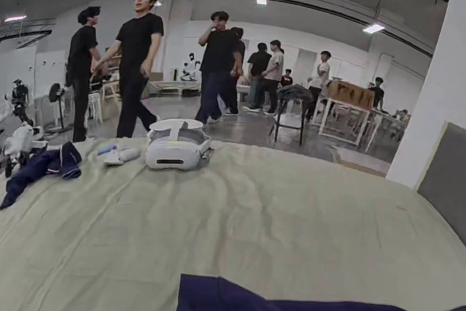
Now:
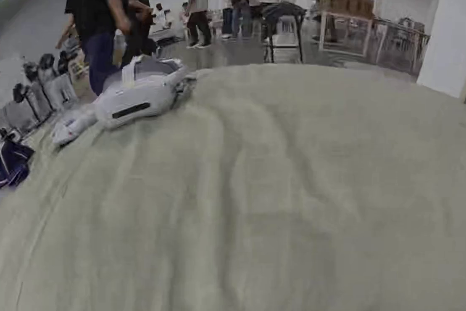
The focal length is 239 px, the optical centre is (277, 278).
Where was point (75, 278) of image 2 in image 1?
[124, 248]
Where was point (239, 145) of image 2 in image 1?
[234, 204]
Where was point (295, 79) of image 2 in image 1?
[281, 165]
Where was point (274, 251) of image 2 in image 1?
[242, 259]
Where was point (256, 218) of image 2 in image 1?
[236, 243]
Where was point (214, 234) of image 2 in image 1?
[213, 245]
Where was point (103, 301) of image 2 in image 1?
[144, 262]
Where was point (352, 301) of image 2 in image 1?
[277, 286]
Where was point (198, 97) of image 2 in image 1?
[213, 164]
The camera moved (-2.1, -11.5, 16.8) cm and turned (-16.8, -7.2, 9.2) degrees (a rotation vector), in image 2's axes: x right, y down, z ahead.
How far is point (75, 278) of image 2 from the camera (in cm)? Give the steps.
Match in image 1: (124, 248)
Lens distortion: too large to triangulate
Depth by eye ≈ 18.6 cm
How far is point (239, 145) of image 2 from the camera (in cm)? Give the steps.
Match in image 1: (234, 204)
Lens distortion: too large to triangulate
Depth by eye ≈ 27.4 cm
